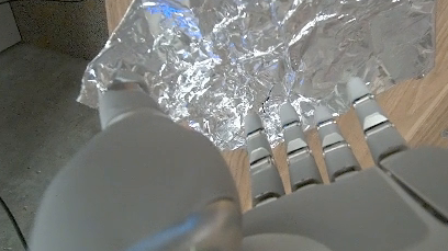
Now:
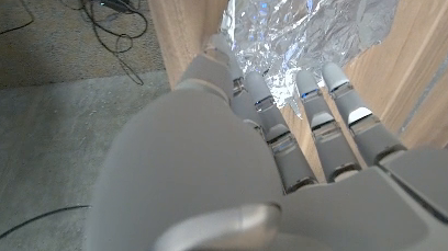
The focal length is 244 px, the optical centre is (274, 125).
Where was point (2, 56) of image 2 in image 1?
[56, 22]
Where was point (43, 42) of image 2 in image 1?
[93, 23]
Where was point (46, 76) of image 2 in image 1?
[84, 50]
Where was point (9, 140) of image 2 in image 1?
[21, 90]
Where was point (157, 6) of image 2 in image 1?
out of view
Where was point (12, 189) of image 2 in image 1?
out of view
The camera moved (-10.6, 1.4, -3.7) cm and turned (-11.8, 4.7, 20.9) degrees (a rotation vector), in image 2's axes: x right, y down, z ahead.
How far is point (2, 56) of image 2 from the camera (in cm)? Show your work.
Same point in image 1: (56, 22)
Lens distortion: small, but non-square pixels can throw off triangulation
Estimated depth ≈ 98.9 cm
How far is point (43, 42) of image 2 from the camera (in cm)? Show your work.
Same point in image 1: (93, 23)
Lens distortion: small, but non-square pixels can throw off triangulation
Estimated depth ≈ 99.9 cm
